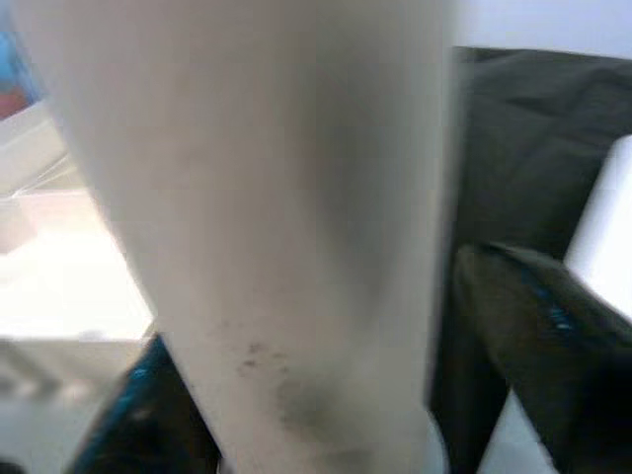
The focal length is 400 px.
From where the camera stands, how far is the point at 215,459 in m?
0.068

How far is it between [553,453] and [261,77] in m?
0.075

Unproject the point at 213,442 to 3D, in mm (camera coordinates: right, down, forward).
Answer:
(-18, 36, 68)

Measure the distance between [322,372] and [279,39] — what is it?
0.048 metres

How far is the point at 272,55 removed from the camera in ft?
0.161

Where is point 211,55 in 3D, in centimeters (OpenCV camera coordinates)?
(-1.3, -2.2, 4.8)

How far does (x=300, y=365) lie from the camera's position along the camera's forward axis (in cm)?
6.0

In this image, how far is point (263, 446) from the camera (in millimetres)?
68

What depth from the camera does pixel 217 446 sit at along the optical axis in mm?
70

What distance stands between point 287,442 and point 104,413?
0.029 metres

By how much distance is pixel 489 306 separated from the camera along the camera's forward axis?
0.081 metres

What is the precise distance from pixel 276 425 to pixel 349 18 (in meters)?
0.061

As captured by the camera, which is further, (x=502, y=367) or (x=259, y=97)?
(x=502, y=367)

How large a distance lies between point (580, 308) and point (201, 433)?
6.5cm

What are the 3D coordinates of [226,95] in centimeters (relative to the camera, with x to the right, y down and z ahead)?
(-1.2, -1.8, 5.0)

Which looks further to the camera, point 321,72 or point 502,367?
point 502,367

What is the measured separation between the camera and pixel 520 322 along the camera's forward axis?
2.82 inches

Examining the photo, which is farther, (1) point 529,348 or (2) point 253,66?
(1) point 529,348

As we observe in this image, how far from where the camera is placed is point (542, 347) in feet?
0.218

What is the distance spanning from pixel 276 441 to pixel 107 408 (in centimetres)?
2.7

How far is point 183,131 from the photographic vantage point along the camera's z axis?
5.2 cm
